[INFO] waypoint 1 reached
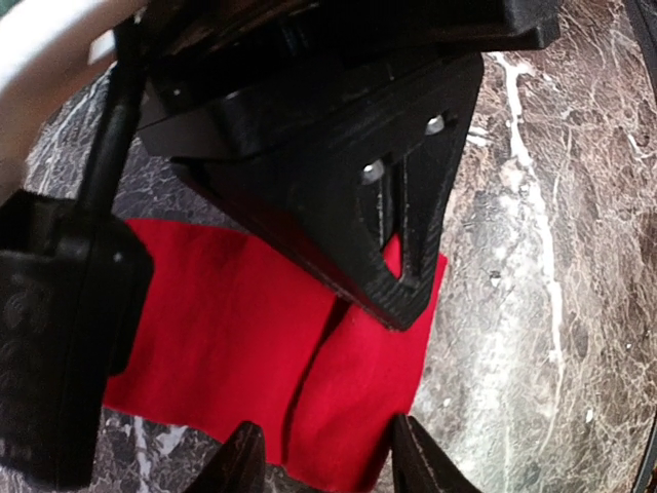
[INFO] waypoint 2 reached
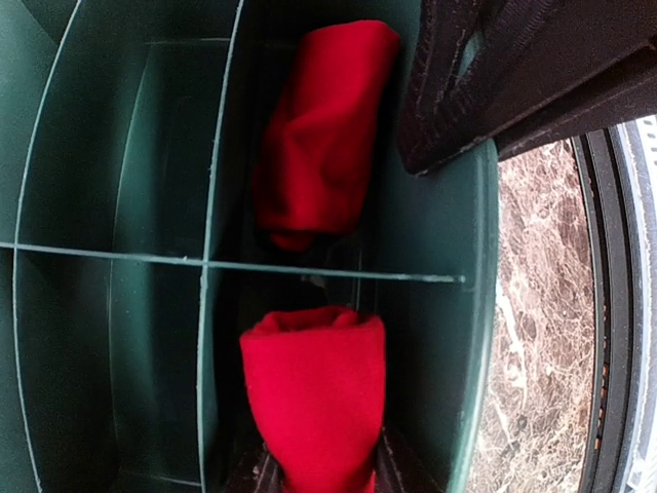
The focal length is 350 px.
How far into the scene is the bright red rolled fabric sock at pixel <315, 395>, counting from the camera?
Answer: 7 cm
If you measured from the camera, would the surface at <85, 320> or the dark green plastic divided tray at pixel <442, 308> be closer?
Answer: The dark green plastic divided tray at pixel <442, 308>
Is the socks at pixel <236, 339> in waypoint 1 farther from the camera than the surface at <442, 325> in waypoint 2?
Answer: Yes
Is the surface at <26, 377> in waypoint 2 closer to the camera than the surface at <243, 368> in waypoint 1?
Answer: Yes
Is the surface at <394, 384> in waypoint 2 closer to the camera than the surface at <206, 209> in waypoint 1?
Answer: Yes
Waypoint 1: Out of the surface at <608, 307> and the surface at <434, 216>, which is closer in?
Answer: The surface at <434, 216>
